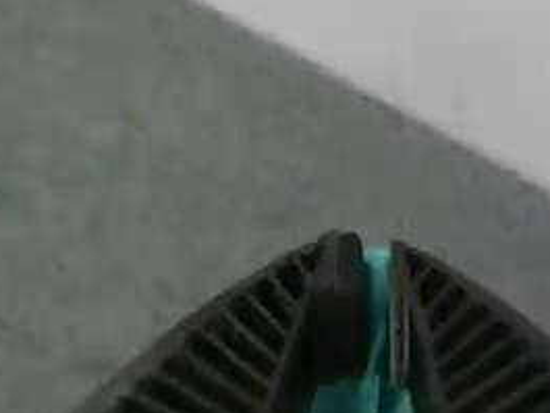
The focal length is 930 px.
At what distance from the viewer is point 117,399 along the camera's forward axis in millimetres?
102

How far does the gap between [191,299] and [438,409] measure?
0.378 meters

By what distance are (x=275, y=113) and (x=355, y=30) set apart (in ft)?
0.227

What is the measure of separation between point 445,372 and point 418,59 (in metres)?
0.436

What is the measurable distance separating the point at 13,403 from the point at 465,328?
13.83 inches

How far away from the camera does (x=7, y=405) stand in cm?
43.3

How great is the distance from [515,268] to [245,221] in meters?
0.151

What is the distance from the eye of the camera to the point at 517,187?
0.548 m

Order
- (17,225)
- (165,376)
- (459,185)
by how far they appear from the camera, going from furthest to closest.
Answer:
(459,185)
(17,225)
(165,376)

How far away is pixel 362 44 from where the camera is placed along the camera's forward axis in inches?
21.49

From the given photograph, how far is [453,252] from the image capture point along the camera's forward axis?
51.4 centimetres

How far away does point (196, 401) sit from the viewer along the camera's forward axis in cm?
10.3

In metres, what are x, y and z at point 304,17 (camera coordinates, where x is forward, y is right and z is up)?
(0.559, 0.016, 0.113)

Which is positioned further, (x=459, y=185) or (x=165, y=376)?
(x=459, y=185)

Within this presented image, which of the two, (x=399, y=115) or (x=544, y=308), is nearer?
(x=544, y=308)

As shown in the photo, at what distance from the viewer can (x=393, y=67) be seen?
543mm

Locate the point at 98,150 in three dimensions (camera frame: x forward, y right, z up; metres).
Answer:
(0.526, -0.093, 0.031)

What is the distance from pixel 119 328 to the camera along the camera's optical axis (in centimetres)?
46.1

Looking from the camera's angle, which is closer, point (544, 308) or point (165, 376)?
point (165, 376)

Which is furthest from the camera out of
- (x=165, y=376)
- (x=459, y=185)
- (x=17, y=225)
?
(x=459, y=185)

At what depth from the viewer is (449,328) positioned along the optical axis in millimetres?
114

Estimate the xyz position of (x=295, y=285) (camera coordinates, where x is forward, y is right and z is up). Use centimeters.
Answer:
(12.9, 0.3, -1.1)
